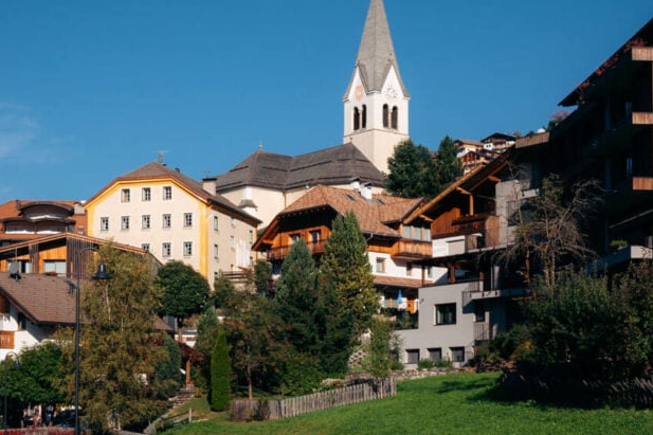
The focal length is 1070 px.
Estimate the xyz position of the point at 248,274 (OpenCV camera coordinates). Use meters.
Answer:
(-5.57, 4.07, 76.36)

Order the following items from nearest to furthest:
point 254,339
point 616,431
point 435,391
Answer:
point 616,431 → point 435,391 → point 254,339

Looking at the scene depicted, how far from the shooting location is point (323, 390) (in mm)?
55780

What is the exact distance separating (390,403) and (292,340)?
1289 centimetres

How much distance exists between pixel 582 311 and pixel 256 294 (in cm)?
3471

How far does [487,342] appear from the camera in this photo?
5640cm

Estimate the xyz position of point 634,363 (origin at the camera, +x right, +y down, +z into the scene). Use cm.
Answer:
(936, 444, 3251)

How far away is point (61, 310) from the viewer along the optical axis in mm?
69331

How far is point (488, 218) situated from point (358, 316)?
9968mm

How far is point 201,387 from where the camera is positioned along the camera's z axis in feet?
215

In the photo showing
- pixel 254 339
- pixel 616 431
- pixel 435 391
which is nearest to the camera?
pixel 616 431

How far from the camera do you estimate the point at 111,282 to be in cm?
5419

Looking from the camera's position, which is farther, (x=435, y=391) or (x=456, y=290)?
(x=456, y=290)

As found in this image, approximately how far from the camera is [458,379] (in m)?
50.2

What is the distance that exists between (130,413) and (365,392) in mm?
11663

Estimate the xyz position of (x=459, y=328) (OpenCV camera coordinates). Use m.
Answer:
(7.58, 6.32, 60.84)

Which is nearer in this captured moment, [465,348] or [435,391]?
[435,391]

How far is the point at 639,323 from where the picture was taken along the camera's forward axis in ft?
107

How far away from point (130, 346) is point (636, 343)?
92.8 ft

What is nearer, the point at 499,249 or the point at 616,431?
the point at 616,431

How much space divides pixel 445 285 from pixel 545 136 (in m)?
10.4

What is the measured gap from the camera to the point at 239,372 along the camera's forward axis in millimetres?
59038

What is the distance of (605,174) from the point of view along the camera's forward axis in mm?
52731
